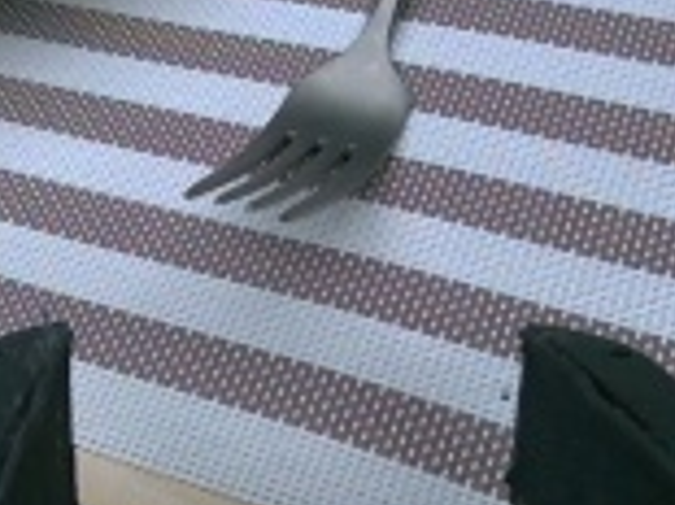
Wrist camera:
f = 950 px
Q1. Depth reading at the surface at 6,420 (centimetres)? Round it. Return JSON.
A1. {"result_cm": 8}

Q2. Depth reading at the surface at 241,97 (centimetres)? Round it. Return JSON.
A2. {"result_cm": 19}

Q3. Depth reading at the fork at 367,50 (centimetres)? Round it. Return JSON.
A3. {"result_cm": 19}

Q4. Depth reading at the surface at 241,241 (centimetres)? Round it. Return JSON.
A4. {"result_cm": 17}

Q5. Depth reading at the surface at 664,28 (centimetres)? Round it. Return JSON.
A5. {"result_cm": 19}

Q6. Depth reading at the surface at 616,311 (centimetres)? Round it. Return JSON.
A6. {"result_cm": 16}

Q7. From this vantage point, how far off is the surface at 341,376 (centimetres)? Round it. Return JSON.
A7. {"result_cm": 16}

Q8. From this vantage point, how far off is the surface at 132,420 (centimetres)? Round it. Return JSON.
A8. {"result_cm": 15}

